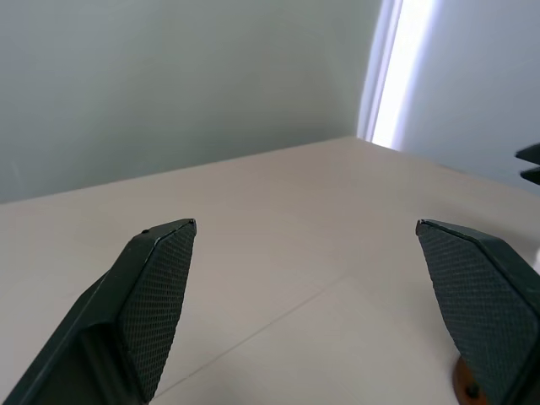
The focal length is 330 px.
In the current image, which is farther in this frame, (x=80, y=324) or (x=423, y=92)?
(x=423, y=92)

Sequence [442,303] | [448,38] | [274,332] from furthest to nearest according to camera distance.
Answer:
[448,38] → [274,332] → [442,303]

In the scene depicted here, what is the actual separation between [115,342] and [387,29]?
1.058 meters

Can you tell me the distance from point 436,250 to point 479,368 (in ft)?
0.101

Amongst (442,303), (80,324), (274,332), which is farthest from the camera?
(274,332)

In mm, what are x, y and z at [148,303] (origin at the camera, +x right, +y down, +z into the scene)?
(-25, 21, 69)

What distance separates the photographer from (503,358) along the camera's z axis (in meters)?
0.066

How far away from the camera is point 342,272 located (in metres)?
0.381

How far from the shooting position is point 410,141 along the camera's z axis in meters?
0.960

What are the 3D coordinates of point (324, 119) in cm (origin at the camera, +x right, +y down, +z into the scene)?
(14.7, -23.1, 90.7)

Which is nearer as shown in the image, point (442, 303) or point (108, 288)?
point (108, 288)

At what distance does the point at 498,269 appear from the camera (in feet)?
0.223

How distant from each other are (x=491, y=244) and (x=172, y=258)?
7.5 centimetres

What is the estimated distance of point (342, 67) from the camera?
87.7 cm

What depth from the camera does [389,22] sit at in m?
0.908

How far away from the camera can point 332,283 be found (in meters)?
0.366

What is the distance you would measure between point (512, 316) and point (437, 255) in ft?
0.097

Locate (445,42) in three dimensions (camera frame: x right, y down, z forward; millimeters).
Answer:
(447, -412, 840)

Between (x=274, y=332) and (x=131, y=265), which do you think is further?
(x=274, y=332)

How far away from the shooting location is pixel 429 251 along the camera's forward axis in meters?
0.097

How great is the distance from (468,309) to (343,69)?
0.905 metres

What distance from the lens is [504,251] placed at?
72mm
